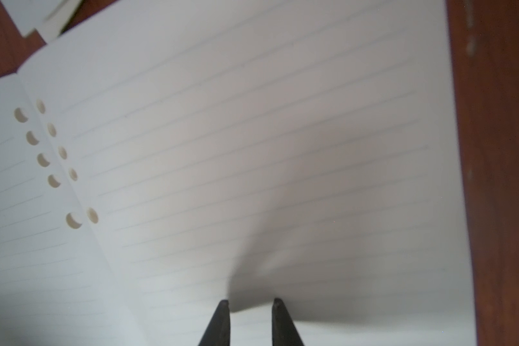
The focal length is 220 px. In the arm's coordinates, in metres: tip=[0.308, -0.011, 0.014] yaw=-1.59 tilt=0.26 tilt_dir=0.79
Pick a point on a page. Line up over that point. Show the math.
Page: at (38, 294)
Going straight down, the gripper lands at: (258, 306)
Error right in the picture: about -0.134 m
Error up in the picture: about -0.017 m, after correcting for the viewing angle (in raw pixels, the point is above the landing spot)
Picture right, in the arm's axes = (cos(yaw), sin(yaw)) = (cos(-1.59), sin(-1.59)) = (-0.019, -1.000)
Picture up, in the arm's axes = (-sin(yaw), cos(yaw)) = (1.000, -0.019)
Move = error right * picture right + error up * picture up = -0.134 * (-0.019, -1.000) + (-0.017) * (1.000, -0.019) = (-0.014, 0.134) m
Goal = tip + move = (0.308, -0.011) + (-0.014, 0.134) = (0.294, 0.123) m
Distance to move = sqrt((-0.014)^2 + 0.134^2) = 0.135 m
Lined up before moving (within 0.02 m)? 0.135 >= 0.02, so no
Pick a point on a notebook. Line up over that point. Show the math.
Notebook: at (214, 151)
Going straight down, the gripper lands at: (258, 306)
Error right in the picture: about -0.018 m
Error up in the picture: about 0.066 m
Picture right, in the arm's axes = (cos(yaw), sin(yaw)) = (cos(-1.59), sin(-1.59)) = (-0.019, -1.000)
Picture up, in the arm's axes = (-sin(yaw), cos(yaw)) = (1.000, -0.019)
Move = error right * picture right + error up * picture up = -0.018 * (-0.019, -1.000) + 0.066 * (1.000, -0.019) = (0.066, 0.017) m
Goal = tip + move = (0.308, -0.011) + (0.066, 0.017) = (0.374, 0.006) m
Distance to move = sqrt(0.066^2 + 0.017^2) = 0.068 m
Lined up before moving (within 0.02 m)? 0.068 >= 0.02, so no
